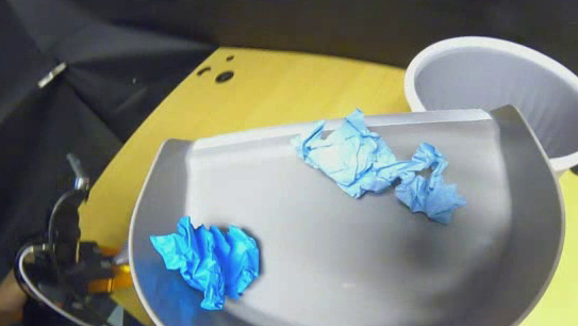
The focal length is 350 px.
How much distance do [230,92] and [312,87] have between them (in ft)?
0.605

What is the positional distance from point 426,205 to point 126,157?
0.683 meters

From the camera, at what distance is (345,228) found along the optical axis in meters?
0.166

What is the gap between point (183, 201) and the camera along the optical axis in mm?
199

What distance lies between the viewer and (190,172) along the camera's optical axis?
211 mm

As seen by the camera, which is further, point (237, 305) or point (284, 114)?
point (284, 114)

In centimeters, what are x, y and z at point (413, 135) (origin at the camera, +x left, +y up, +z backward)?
(-6.9, 1.9, -18.2)

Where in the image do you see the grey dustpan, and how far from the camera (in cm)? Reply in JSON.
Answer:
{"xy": [346, 257], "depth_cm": 15.7}

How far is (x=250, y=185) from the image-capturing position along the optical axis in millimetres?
195

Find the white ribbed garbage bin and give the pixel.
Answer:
[511, 97]

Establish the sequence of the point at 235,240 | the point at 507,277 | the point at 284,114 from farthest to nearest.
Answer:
the point at 284,114
the point at 235,240
the point at 507,277

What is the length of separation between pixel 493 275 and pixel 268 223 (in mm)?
118

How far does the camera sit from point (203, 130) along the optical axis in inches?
26.18

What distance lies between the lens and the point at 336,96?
0.628 meters

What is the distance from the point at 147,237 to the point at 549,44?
22.10 inches

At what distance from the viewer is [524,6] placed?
1.134 feet

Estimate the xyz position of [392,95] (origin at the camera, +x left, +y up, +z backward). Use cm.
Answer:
(-18.4, 14.6, -59.6)

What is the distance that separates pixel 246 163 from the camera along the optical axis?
0.204 meters
